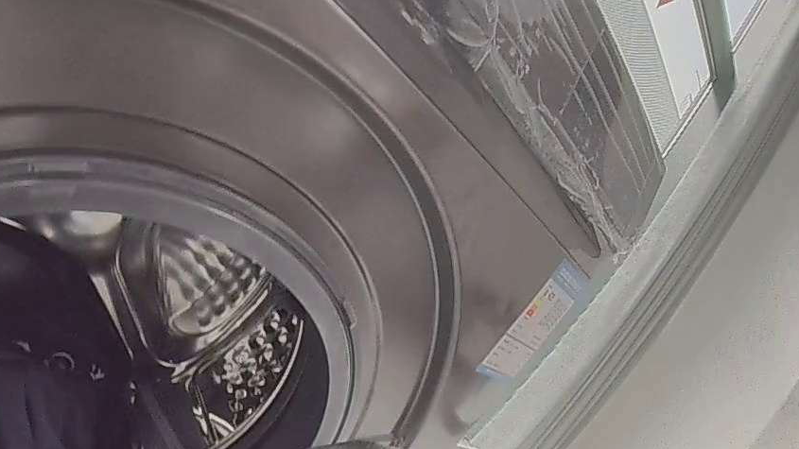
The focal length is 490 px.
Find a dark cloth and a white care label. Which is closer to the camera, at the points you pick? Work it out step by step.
Dark cloth: pixel (10, 419), depth ≈ 31.0 cm
White care label: pixel (553, 302), depth ≈ 38.6 cm
Depths: 31.0 < 38.6
Closer: dark cloth
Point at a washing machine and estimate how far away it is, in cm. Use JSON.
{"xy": [156, 76], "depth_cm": 16.8}
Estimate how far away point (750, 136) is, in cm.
184.0
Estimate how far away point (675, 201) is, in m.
1.855
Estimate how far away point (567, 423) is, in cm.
207.3
